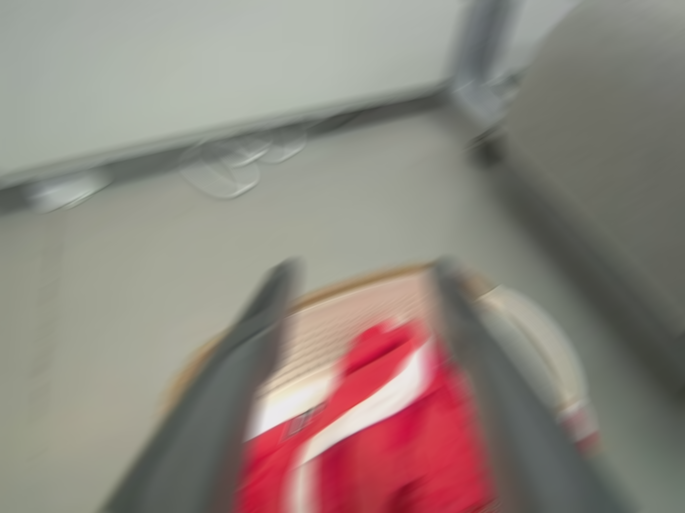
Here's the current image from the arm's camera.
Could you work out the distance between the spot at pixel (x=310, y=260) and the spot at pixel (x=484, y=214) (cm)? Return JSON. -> {"estimate_cm": 31.0}
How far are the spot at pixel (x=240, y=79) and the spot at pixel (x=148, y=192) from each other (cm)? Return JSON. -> {"estimate_cm": 23.8}
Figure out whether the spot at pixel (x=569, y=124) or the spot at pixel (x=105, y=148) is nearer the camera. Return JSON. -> {"estimate": "spot at pixel (x=569, y=124)"}
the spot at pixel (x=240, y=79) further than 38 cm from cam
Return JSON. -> {"estimate": true}
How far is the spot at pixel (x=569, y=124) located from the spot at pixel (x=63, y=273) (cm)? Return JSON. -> {"estimate_cm": 68.8}
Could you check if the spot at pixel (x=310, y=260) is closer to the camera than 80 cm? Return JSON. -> {"estimate": true}
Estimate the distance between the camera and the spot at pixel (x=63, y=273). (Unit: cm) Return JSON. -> {"estimate_cm": 49.5}
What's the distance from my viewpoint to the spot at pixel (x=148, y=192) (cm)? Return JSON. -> {"estimate_cm": 58.6}
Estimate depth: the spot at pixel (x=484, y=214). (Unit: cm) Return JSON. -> {"estimate_cm": 58.3}
